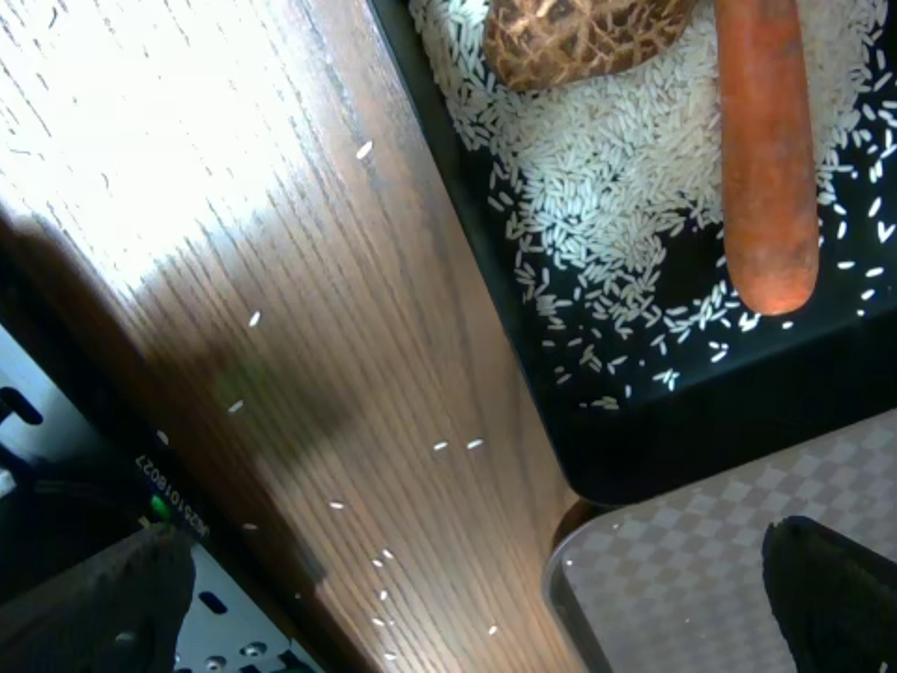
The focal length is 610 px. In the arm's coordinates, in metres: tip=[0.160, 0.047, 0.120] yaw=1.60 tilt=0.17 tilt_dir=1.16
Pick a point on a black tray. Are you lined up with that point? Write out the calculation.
Black tray: pixel (804, 380)
Going straight down, the gripper lands at: (418, 242)
Offset right in the picture ≈ 0.152 m
Offset up in the picture ≈ -0.059 m
Picture right, in the arm's axes = (cos(yaw), sin(yaw)) = (cos(1.60), sin(1.60)) = (-0.029, 1.000)
Picture up, in the arm's axes = (-sin(yaw), cos(yaw)) = (-1.000, -0.029)
Move = offset right * picture right + offset up * picture up = 0.152 * (-0.029, 1.000) + (-0.059) * (-1.000, -0.029) = (0.055, 0.154) m
New position = tip + move = (0.160, 0.047) + (0.055, 0.154) = (0.215, 0.201) m
Length of the move = sqrt(0.055^2 + 0.154^2) = 0.164 m
Lined up (within 0.02 m)? 0.164 >= 0.02, so no
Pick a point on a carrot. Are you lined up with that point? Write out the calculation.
Carrot: pixel (770, 230)
Going straight down, the gripper lands at: (418, 242)
Offset right in the picture ≈ 0.108 m
Offset up in the picture ≈ 0.012 m
Picture right, in the arm's axes = (cos(yaw), sin(yaw)) = (cos(1.60), sin(1.60)) = (-0.029, 1.000)
Picture up, in the arm's axes = (-sin(yaw), cos(yaw)) = (-1.000, -0.029)
Move = offset right * picture right + offset up * picture up = 0.108 * (-0.029, 1.000) + 0.012 * (-1.000, -0.029) = (-0.015, 0.108) m
New position = tip + move = (0.160, 0.047) + (-0.015, 0.108) = (0.145, 0.155) m
Length of the move = sqrt((-0.015)^2 + 0.108^2) = 0.109 m
Lined up (within 0.02 m)? 0.109 >= 0.02, so no
